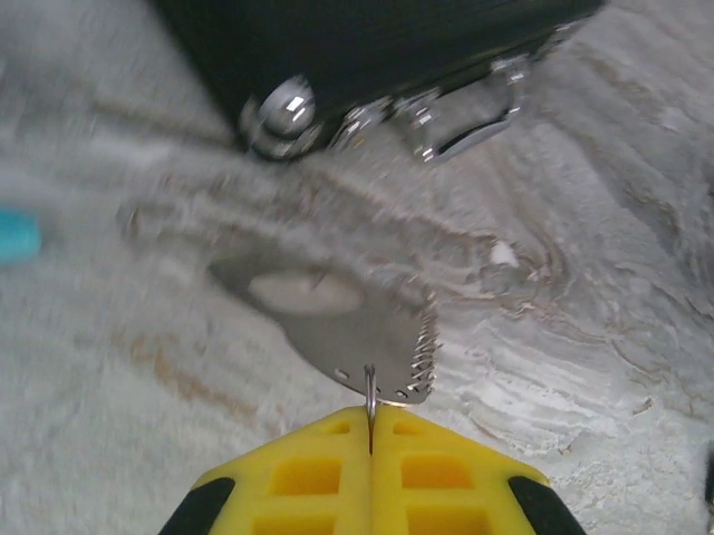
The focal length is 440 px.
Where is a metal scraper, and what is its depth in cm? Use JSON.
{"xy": [387, 331], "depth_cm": 24.2}
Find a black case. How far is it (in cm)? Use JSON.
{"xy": [304, 75], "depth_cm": 18.7}
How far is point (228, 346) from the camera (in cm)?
20.7
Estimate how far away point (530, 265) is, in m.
0.297
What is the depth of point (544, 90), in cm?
35.6
